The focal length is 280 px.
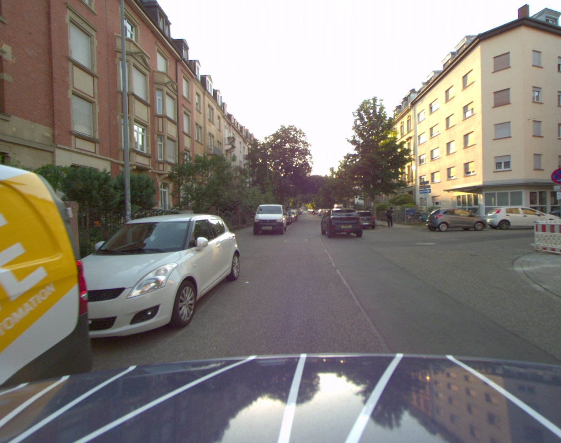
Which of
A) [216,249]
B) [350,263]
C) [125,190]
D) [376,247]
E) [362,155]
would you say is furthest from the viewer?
[362,155]

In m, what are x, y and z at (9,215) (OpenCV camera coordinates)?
(-1.55, -0.04, 1.78)

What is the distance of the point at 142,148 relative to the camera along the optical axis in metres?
20.3

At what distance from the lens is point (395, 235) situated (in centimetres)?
1630

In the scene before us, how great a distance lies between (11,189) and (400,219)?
25.8m

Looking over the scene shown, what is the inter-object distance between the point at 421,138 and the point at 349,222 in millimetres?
30023

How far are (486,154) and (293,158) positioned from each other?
76.1 feet

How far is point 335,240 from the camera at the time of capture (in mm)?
14040

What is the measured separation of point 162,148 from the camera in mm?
22695

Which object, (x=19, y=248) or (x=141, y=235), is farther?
(x=141, y=235)

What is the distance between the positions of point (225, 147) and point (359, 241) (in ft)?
105

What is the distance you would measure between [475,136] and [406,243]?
19.1 metres

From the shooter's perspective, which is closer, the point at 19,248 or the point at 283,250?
the point at 19,248

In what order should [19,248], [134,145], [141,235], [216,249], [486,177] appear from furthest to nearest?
[486,177]
[134,145]
[216,249]
[141,235]
[19,248]

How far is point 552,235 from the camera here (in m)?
8.09

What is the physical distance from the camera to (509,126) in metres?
21.8

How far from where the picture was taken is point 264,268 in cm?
807

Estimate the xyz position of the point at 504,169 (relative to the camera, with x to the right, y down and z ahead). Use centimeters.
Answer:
(1905, -442, 2229)

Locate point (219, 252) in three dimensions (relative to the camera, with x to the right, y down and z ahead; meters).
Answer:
(-1.11, 0.57, 5.52)

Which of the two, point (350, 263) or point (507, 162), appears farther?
point (507, 162)

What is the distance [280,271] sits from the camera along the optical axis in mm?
7586

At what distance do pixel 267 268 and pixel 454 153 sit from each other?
28709 millimetres

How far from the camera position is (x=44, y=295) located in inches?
73.6
